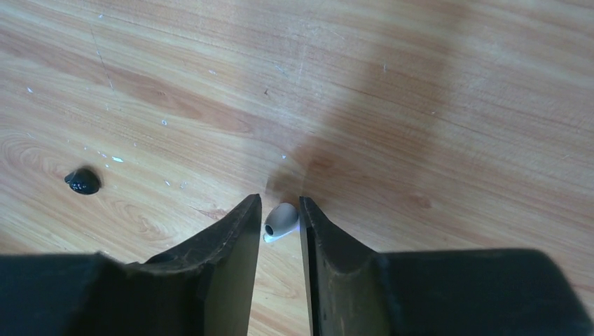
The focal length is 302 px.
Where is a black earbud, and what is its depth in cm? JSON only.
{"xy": [83, 181], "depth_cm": 19.7}
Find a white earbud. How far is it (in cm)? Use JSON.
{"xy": [281, 219], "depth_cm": 15.0}
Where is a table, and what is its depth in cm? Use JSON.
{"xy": [420, 85], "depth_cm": 10.8}
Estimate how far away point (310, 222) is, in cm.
10.4
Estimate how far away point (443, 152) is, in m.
0.116
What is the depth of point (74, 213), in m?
0.238
